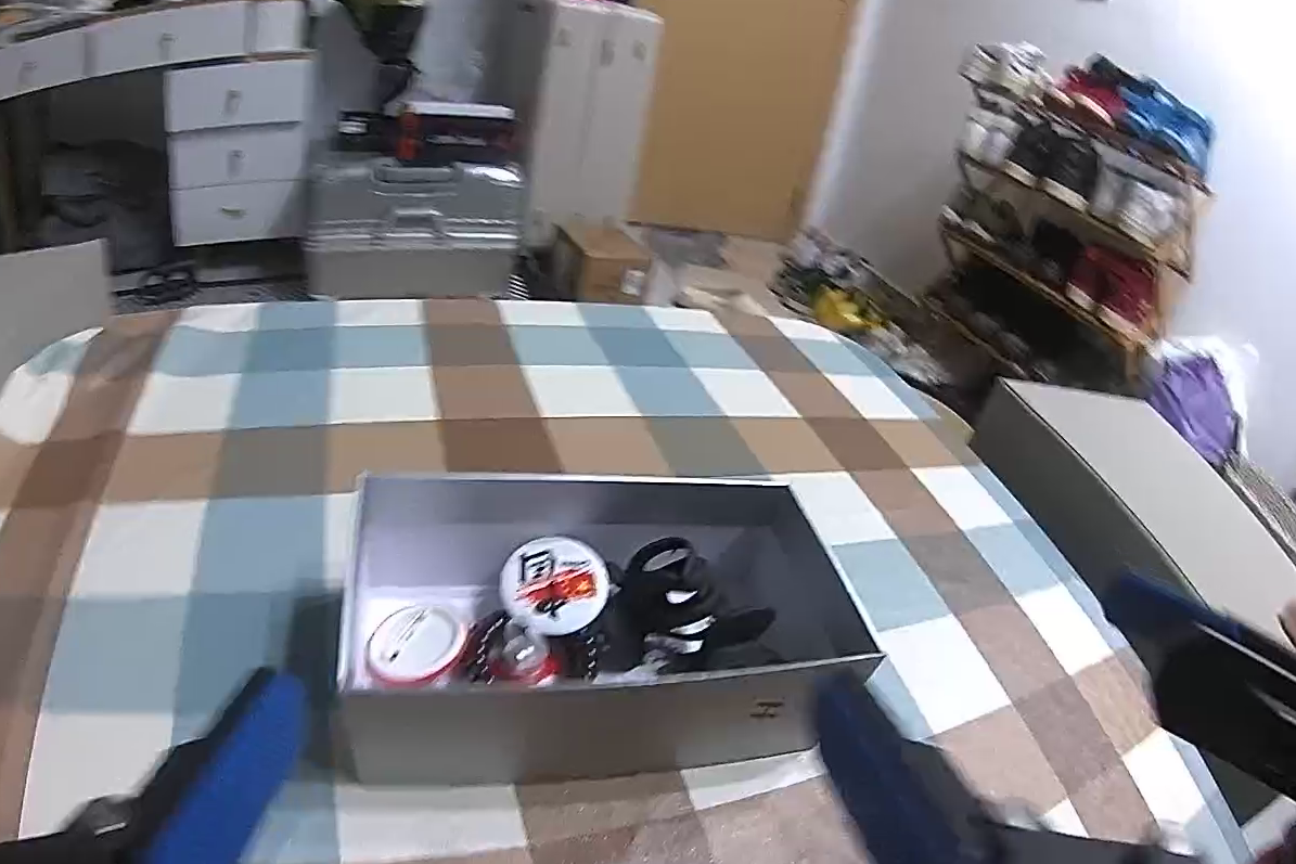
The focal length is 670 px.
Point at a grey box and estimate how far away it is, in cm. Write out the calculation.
Pixel: (431, 536)
Endpoints: (609, 478), (609, 776)
Span in pixels = 776 - 478 = 298 px
Real span: about 11.6 cm
Distance from the camera = focal length * real span / span in pixels = 670 * 11.6 / 298 = 26.1 cm
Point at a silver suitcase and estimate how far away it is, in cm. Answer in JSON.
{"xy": [388, 233], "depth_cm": 131.4}
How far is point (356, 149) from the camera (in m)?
1.294
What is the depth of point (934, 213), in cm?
173.5
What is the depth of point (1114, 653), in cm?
31.1
